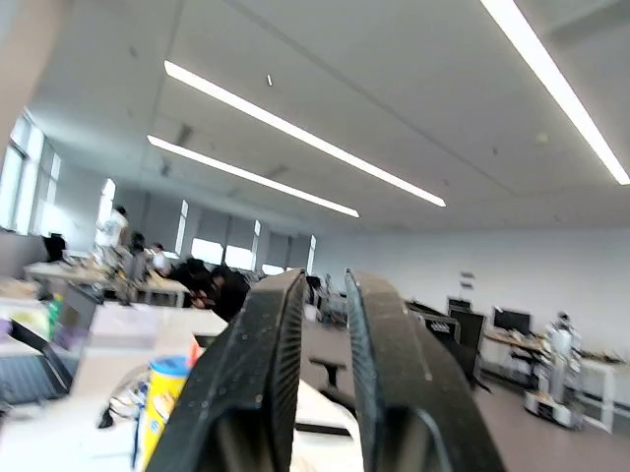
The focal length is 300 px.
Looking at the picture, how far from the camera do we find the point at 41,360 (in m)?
0.83

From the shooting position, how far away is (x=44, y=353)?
87.6 cm

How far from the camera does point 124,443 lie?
0.58 metres

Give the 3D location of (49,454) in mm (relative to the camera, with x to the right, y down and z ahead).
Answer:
(-475, 344, 509)

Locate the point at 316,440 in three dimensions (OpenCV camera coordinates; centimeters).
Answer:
(-1.2, 43.1, 70.7)

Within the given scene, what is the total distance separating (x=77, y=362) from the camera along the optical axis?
76.7 centimetres

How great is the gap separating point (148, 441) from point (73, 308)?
1.971ft

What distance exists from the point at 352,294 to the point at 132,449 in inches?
27.84

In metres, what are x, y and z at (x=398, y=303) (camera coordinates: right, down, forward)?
(0.018, 0.011, 0.071)

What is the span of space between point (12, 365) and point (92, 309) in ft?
0.81

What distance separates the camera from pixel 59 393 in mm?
700

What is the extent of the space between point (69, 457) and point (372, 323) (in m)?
0.72

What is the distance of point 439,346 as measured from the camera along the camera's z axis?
0.214 ft

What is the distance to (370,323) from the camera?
0.220 feet

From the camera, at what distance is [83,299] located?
0.85 metres

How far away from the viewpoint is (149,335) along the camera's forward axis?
47.44 inches
